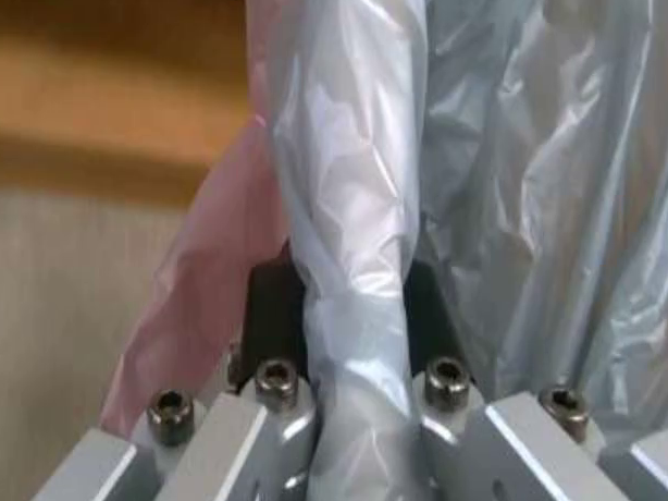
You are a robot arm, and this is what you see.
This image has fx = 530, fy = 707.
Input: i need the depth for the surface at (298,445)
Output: The surface at (298,445) is at a depth of 9.6 centimeters.
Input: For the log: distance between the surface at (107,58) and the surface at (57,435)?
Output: A straight line from the surface at (107,58) to the surface at (57,435) would be 24.1 centimeters long.
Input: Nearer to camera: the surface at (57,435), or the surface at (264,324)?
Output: Of the two, the surface at (57,435) and the surface at (264,324), the one nearest the camera is the surface at (264,324).
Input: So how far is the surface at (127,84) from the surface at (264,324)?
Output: The distance of the surface at (127,84) from the surface at (264,324) is about 38.5 centimeters.
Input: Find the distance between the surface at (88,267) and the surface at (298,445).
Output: Measured in 3D, the distance from the surface at (88,267) to the surface at (298,445) is 38.3 centimeters.
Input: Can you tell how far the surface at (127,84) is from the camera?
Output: The surface at (127,84) lies at roughly 44.1 centimeters from the camera.
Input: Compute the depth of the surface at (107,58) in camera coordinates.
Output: The surface at (107,58) has a depth from the camera of 44.8 centimeters.
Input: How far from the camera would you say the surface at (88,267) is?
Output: Seen from the camera, the surface at (88,267) lies at a depth of 42.4 centimeters.
